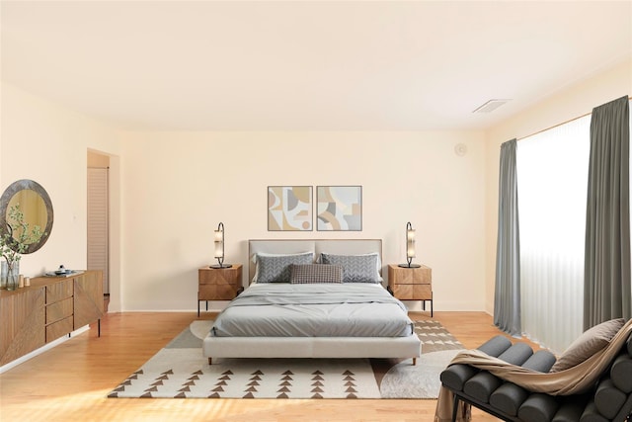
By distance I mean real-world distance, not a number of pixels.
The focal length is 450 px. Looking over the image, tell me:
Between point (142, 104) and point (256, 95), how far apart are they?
1.34m

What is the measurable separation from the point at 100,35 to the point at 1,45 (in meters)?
0.85

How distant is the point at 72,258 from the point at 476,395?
15.4 ft

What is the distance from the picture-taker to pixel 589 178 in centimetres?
379

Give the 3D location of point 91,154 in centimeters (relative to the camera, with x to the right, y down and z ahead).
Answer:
(-367, -92, 740)

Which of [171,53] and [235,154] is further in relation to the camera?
[235,154]

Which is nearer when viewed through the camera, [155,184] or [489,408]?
[489,408]

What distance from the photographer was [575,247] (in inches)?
167

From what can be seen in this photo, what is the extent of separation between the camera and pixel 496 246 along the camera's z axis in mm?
6168

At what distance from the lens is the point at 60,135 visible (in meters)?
5.07

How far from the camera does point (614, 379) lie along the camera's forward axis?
223cm

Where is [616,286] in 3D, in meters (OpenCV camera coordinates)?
(2.26, 0.56, 3.41)

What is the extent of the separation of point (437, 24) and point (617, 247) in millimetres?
2180

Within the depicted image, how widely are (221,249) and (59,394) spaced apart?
299 centimetres

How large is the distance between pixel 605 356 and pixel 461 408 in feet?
3.04

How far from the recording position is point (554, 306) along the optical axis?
4594mm

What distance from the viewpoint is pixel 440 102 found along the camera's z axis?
15.9 ft

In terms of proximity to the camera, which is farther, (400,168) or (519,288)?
(400,168)

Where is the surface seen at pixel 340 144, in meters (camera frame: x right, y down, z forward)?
(0.35, -0.96, 6.57)

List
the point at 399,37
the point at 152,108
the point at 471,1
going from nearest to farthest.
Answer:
the point at 471,1
the point at 399,37
the point at 152,108

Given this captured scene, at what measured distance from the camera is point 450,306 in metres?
6.54

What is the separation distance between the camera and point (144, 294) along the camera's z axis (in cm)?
657

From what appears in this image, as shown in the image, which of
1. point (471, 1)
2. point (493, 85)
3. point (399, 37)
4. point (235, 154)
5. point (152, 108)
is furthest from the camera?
point (235, 154)
